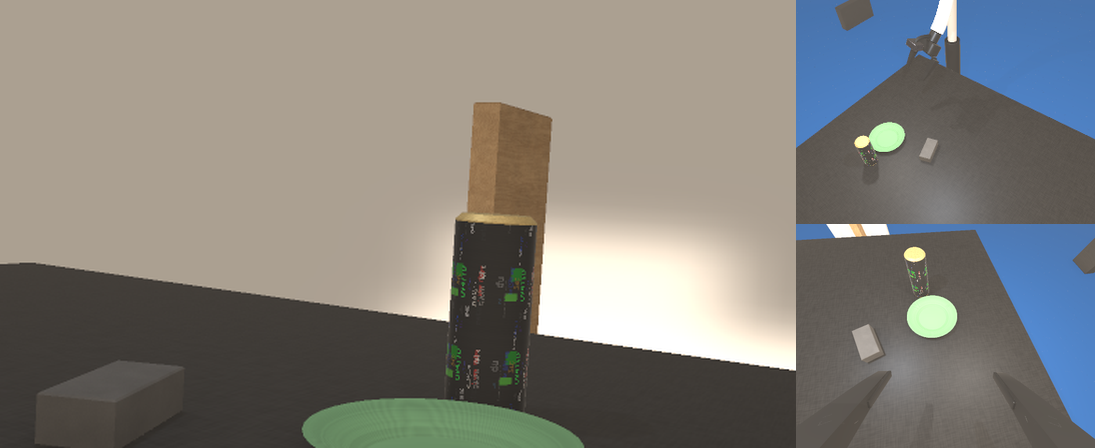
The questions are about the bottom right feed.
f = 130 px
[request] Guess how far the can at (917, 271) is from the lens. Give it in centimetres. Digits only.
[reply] 33
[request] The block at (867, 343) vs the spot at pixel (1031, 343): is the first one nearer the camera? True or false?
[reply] True.
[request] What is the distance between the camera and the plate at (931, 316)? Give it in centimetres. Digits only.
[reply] 39
